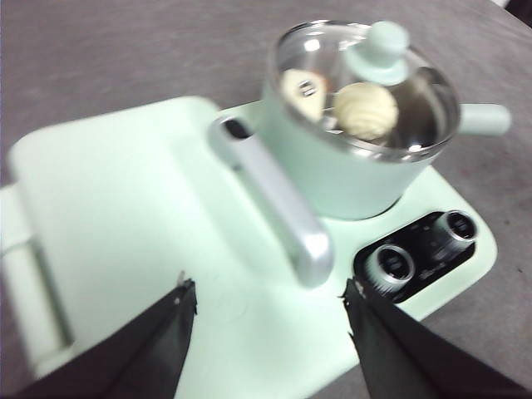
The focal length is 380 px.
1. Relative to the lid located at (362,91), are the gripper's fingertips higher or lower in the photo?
The gripper's fingertips are lower in the photo.
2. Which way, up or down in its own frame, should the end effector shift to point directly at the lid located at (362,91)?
Move the gripper up.
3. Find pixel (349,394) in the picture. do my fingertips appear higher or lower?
In the picture, the fingertips appear higher than pixel (349,394).
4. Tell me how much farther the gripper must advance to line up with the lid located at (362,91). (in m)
0.24 m along the approach axis.
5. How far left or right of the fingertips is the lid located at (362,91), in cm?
From here, 8 cm to the right.
